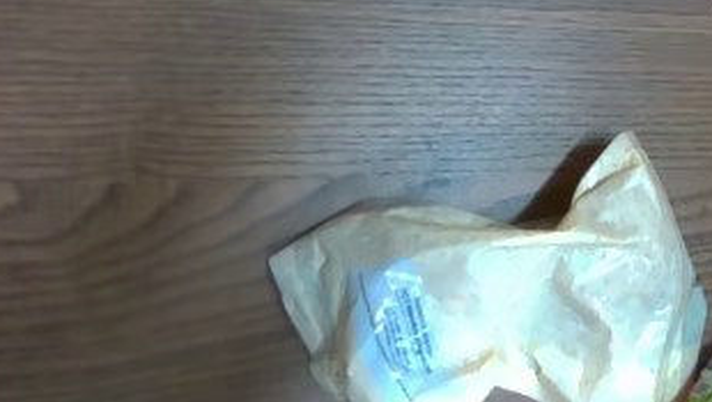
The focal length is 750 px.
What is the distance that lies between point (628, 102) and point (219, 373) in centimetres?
23.9

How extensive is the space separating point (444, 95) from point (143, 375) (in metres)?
0.189

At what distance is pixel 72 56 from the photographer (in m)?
0.356

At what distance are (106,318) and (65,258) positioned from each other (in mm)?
31

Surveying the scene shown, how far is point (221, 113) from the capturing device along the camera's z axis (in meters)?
0.359

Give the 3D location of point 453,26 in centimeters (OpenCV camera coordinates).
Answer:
(4.8, -8.4, 36.3)

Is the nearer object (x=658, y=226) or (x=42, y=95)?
(x=658, y=226)

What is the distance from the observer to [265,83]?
0.359m

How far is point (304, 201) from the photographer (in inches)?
14.18

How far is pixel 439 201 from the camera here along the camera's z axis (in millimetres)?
364

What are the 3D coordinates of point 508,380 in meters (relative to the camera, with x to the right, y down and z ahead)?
(0.069, 0.082, 0.331)

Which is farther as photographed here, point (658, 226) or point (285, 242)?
point (285, 242)

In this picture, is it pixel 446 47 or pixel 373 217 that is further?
pixel 446 47

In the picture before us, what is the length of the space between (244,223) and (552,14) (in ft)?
0.590

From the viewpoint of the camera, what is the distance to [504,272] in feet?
1.034

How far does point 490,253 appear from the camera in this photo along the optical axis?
0.316 m

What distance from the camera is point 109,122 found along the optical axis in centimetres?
35.7

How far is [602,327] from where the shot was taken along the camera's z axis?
1.035 feet

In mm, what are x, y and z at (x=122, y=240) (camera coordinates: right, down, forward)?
(-101, 18, 357)

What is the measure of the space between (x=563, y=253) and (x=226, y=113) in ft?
0.542

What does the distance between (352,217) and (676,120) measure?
0.176 m
